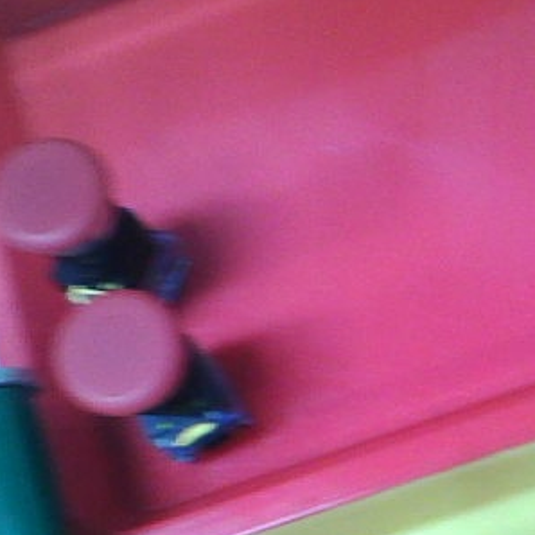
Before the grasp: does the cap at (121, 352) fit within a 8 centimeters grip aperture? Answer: yes
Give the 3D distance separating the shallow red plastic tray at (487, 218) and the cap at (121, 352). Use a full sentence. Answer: The cap at (121, 352) lies at a distance from the shallow red plastic tray at (487, 218) of about 15.3 centimeters.
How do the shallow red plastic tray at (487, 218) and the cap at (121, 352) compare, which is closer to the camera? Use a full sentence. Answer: The shallow red plastic tray at (487, 218) and the cap at (121, 352) differ in depth, and the closer of them is the cap.
